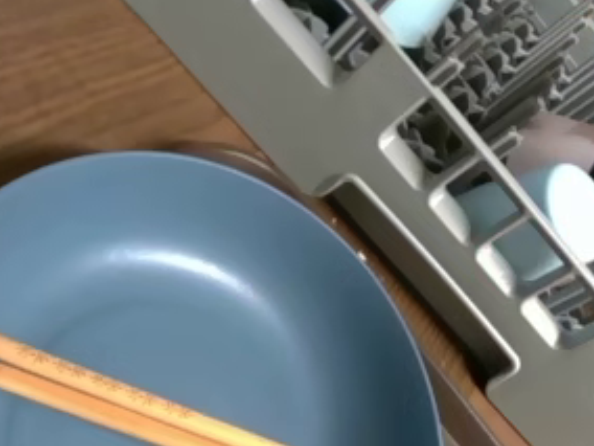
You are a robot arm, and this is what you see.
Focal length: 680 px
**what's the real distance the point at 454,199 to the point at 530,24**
approximately 41.4 cm

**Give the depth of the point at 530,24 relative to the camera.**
approximately 69.2 cm

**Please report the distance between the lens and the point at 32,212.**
approximately 24.2 cm

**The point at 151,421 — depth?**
approximately 24.3 cm

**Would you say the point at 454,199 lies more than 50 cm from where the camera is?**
no

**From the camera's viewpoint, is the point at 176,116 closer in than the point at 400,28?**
yes

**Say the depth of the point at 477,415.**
approximately 36.5 cm

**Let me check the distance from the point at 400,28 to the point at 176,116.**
approximately 15.3 cm

